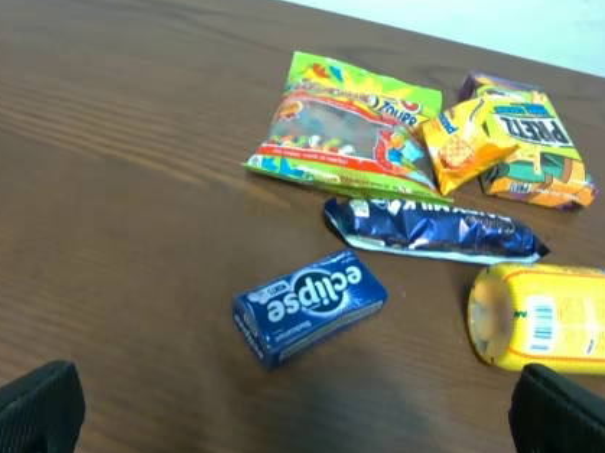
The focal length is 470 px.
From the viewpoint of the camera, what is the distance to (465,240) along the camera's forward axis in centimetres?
30.5

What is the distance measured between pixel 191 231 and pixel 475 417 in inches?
7.66

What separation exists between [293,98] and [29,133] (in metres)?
0.201

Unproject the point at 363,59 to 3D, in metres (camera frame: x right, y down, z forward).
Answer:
(0.064, -0.176, 0.494)

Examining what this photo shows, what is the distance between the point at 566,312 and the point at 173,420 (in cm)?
19.6

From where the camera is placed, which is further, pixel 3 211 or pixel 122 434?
pixel 3 211

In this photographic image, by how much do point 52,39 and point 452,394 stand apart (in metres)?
0.447

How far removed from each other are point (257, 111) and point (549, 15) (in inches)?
15.72

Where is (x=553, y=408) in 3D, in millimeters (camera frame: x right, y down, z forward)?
(44, 32, 82)

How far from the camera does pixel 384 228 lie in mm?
298

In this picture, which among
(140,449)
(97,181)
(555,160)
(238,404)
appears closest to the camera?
(140,449)

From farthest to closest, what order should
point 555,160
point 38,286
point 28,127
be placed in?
point 555,160, point 28,127, point 38,286

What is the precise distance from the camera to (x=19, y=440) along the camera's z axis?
0.250 ft

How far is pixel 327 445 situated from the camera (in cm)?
22.2

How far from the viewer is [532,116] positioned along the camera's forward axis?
15.78 inches

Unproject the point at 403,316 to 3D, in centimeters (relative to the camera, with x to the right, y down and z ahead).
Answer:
(6.0, 5.3, 27.9)

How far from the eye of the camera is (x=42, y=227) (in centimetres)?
28.2

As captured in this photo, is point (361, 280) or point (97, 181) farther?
point (97, 181)

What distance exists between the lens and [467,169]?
0.346m

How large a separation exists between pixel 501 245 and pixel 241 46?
0.320 meters

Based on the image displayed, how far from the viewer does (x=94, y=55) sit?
421mm

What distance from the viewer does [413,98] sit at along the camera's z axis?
42.5 cm
